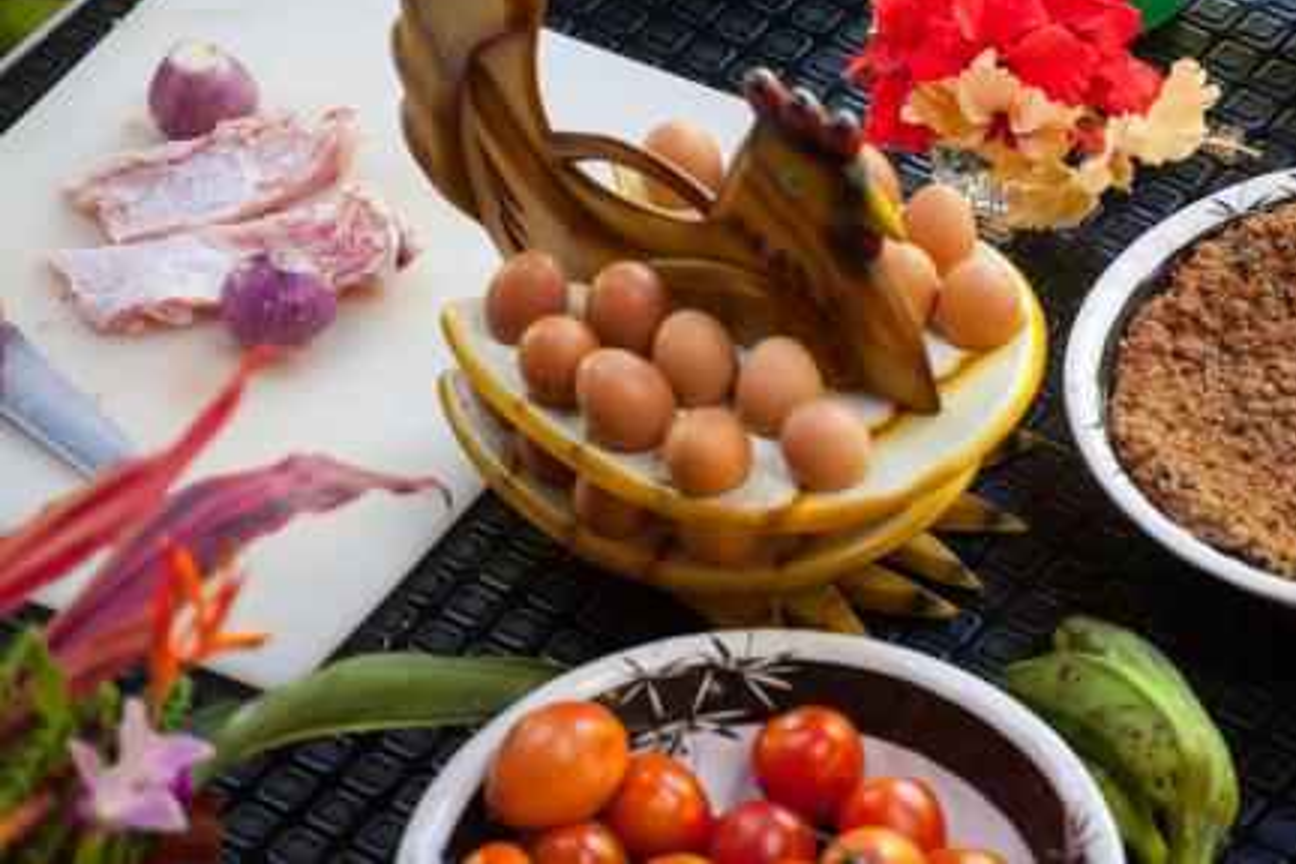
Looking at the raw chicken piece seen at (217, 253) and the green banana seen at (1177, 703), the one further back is the raw chicken piece.
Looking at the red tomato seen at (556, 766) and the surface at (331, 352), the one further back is the surface at (331, 352).
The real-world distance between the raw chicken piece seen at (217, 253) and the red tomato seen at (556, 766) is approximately 0.47 meters.
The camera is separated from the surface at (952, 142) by 2.15 meters.
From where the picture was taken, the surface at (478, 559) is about 2.09 meters away.
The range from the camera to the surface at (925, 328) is 1.97 meters.
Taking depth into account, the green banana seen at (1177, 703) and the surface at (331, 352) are 0.51 meters apart.
